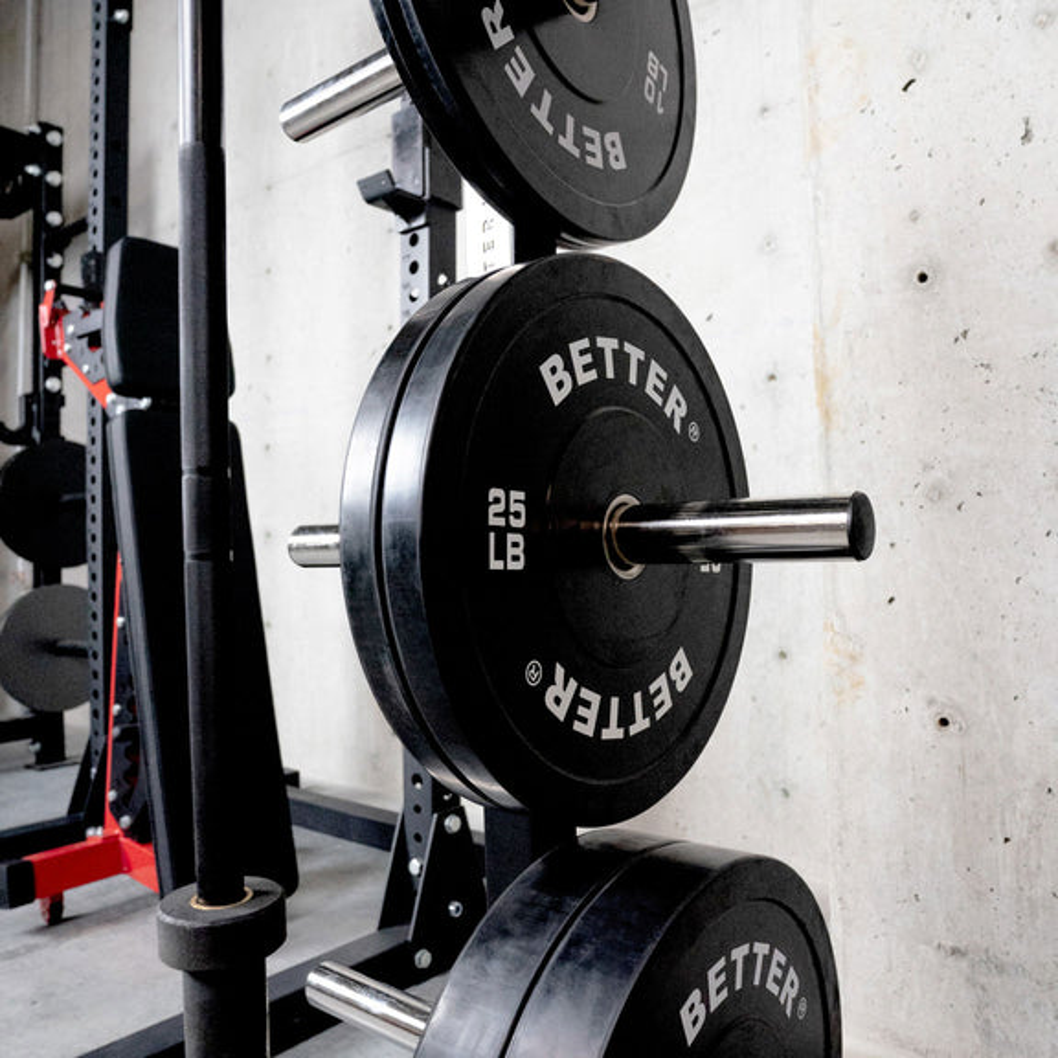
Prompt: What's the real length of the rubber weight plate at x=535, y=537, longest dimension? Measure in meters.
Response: 0.46m

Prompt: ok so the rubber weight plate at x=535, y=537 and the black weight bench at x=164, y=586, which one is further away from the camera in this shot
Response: The black weight bench

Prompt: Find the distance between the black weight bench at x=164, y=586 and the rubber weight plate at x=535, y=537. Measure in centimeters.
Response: 113cm

